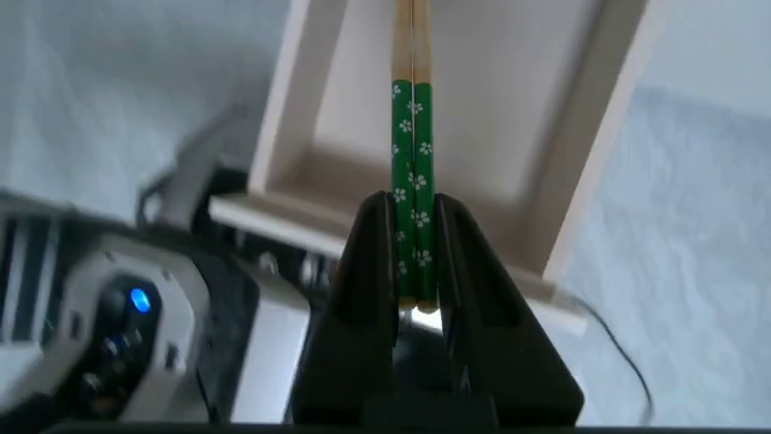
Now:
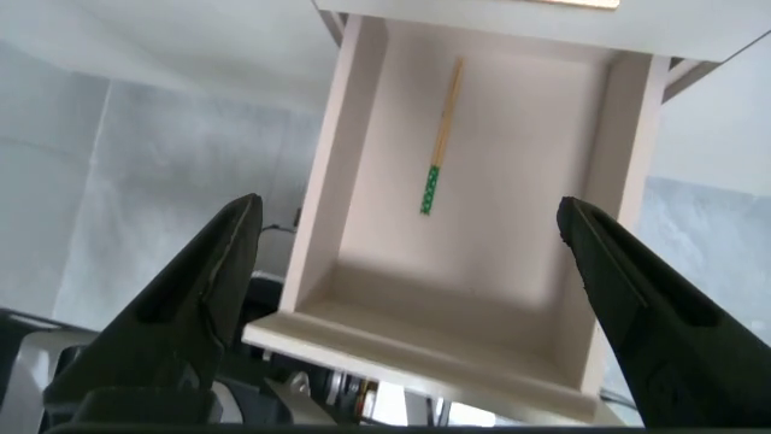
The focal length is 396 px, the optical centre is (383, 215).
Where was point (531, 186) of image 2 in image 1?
[520, 76]
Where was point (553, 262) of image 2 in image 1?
[531, 158]
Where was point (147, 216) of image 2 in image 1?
[103, 98]
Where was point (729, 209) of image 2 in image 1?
[707, 123]
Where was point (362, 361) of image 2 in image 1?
[332, 239]
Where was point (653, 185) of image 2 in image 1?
[639, 94]
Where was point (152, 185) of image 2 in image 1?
[105, 62]
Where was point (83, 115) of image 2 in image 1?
out of view
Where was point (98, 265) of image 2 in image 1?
[52, 150]
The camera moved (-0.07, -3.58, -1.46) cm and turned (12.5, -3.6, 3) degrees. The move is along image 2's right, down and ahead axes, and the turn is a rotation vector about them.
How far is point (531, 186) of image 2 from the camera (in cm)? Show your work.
In image 1: (520, 76)
Lens distortion: small
Corrected for the turn = (520, 76) rotated by (-12.5, 3.6, -3) degrees = (535, 158)
Shift in y = 158 − 186 = -28 px
Pixels from centre = 158 − 215 = -57 px
Depth = (focal length × move down − pixels from centre × move ahead) ÷ shift = (396 × (-3.58) − (-57) × (-1.46)) ÷ (-28) = (-1417.68 − 83.22) ÷ (-28) = -1500.9 ÷ (-28) = 53.6 cm
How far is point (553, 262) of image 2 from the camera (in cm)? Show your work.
In image 1: (531, 158)
Lens distortion: small
Corrected for the turn = (531, 158) rotated by (-12.5, 3.6, -3) degrees = (558, 236)
Shift in y = 236 − 262 = -26 px
Pixels from centre = 236 − 215 = 21 px
Depth = (focal length × move down − pixels from centre × move ahead) ÷ shift = (396 × (-3.58) − 21 × (-1.46)) ÷ (-26) = (-1417.68 − (-30.66)) ÷ (-26) = -1387.02 ÷ (-26) = 53.3 cm
